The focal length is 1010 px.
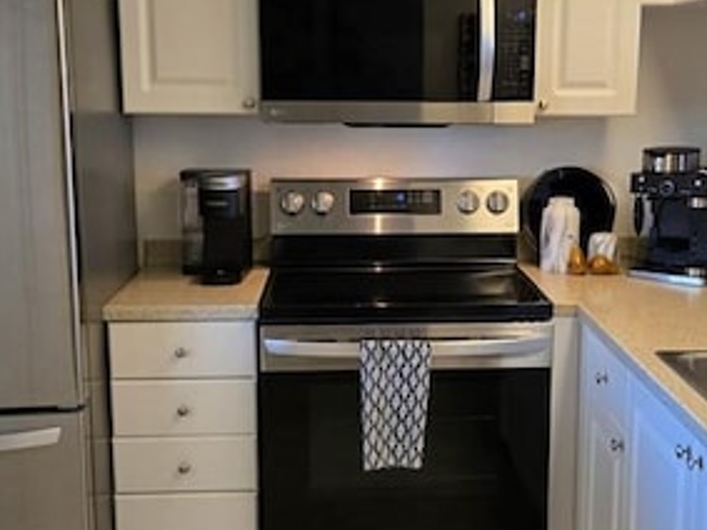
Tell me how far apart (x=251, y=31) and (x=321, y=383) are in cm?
99

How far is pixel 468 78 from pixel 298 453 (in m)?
1.11

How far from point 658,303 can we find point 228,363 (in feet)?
3.75

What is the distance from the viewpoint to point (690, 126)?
3.18 metres

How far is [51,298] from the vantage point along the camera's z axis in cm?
241

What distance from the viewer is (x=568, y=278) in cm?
295

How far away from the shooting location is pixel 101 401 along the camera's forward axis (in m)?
2.66

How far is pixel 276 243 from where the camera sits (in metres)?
3.10

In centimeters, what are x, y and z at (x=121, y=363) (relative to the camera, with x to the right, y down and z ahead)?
(-60, 26, 267)

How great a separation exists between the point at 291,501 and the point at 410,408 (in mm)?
422

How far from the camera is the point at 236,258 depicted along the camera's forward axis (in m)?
2.92

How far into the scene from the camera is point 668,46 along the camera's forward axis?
124 inches

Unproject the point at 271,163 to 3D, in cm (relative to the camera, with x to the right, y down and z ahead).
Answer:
(-25, -32, 319)

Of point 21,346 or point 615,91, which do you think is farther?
point 615,91

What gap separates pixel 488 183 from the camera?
10.1 feet

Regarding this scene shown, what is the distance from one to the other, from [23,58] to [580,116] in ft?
5.32

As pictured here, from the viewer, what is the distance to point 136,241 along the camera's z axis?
10.2ft

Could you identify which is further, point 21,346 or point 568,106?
point 568,106

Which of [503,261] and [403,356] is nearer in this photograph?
[403,356]

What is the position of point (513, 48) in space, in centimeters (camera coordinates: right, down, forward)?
(44, -59, 274)

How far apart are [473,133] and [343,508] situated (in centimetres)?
125
